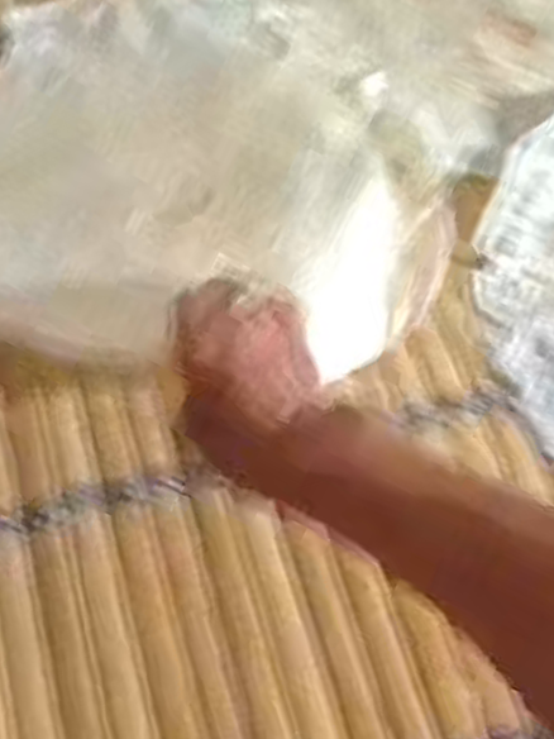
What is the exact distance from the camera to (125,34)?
0.672 metres

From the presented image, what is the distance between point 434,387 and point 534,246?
123mm

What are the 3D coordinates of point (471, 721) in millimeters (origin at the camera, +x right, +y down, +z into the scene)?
(93, 169, 468)

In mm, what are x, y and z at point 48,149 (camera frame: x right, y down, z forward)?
(-144, -138, 614)

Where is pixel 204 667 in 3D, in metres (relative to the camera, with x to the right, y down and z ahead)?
(-0.036, 0.146, 0.471)

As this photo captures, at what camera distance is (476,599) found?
13.64 inches

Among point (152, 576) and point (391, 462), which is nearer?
point (391, 462)

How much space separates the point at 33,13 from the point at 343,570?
43.9cm

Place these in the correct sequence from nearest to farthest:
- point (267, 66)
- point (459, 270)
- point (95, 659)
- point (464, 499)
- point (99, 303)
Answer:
point (464, 499) → point (95, 659) → point (99, 303) → point (459, 270) → point (267, 66)

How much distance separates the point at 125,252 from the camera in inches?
21.92

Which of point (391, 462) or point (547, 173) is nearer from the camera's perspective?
point (391, 462)

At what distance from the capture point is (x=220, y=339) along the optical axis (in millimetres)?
424

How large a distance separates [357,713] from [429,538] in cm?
14.4

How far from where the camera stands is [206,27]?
0.681 m

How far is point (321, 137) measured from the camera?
64.1 centimetres

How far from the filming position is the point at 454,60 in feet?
2.302

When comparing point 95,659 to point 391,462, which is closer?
point 391,462

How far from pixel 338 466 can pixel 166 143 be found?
1.005 feet

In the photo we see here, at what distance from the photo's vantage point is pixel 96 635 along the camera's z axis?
0.474 meters

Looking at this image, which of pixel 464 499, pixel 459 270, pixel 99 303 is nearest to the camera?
pixel 464 499

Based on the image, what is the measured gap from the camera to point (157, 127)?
24.77 inches

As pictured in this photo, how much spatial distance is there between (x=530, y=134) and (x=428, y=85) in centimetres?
7.8

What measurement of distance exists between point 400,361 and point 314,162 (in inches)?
5.81
